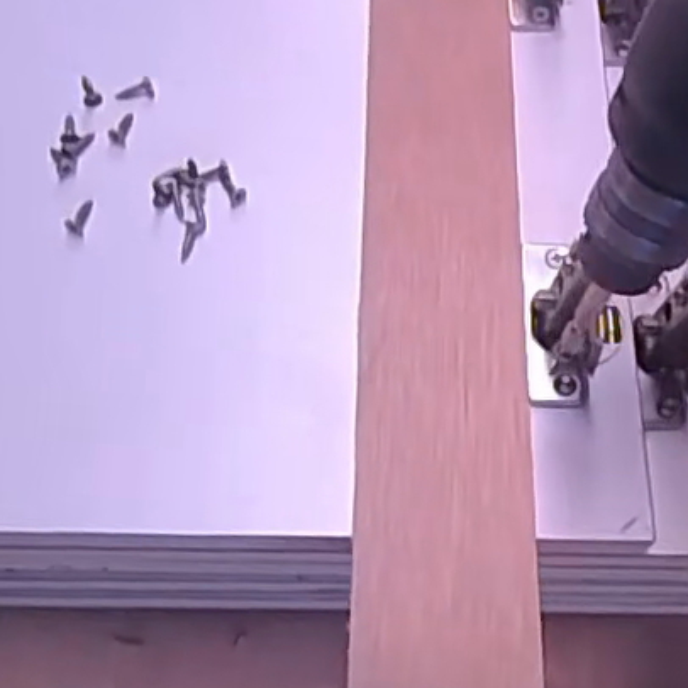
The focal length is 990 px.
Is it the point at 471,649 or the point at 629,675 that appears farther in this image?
the point at 629,675

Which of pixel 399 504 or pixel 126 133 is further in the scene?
pixel 126 133

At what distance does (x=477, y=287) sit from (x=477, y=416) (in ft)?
0.163

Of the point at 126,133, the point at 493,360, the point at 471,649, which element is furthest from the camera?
the point at 126,133

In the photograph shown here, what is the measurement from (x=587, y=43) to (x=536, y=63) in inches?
1.00

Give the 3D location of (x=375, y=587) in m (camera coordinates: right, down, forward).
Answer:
(0.010, 0.076, 0.315)

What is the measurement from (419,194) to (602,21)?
0.470 ft

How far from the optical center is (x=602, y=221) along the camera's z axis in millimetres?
254

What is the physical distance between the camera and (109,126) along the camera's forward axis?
39.7cm

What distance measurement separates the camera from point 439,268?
361mm

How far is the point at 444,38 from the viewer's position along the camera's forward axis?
1.337 ft

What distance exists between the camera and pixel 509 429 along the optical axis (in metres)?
0.337

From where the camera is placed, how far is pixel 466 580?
1.034 feet

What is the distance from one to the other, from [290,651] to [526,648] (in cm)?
14.8

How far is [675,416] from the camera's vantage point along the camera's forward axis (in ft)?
1.194

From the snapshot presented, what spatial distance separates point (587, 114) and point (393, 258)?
0.121 metres

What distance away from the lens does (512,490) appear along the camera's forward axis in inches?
12.90

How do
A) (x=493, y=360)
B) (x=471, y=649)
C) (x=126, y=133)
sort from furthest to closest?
(x=126, y=133) → (x=493, y=360) → (x=471, y=649)

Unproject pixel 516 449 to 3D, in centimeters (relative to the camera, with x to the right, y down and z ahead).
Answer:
(5.9, 3.6, 33.4)

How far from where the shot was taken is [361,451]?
1.097ft

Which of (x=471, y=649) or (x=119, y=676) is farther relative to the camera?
(x=119, y=676)

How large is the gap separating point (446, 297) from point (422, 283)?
0.010 meters

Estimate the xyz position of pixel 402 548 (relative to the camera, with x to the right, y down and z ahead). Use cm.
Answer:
(1.9, 6.5, 31.9)
